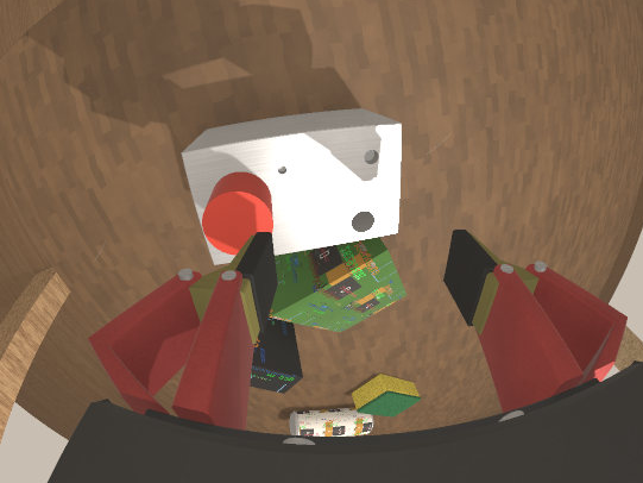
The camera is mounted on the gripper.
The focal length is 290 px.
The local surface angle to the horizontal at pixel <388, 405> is 0°.
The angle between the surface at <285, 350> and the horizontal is 90°.
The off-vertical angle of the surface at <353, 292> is 62°.
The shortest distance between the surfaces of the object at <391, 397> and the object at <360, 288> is 13.6 centimeters.
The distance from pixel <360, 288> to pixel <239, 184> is 12.7 centimeters.
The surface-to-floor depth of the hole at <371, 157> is 0.6 centimeters.
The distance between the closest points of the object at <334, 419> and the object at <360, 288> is 19.4 centimeters.
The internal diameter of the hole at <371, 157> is 0.8 centimeters.
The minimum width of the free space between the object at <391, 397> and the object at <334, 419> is 1.4 centimeters.
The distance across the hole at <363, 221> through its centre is 1.4 centimeters.
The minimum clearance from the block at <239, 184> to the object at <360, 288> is 0.4 centimeters.
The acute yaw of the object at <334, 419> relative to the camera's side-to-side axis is 15°.
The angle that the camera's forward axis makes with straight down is 34°.
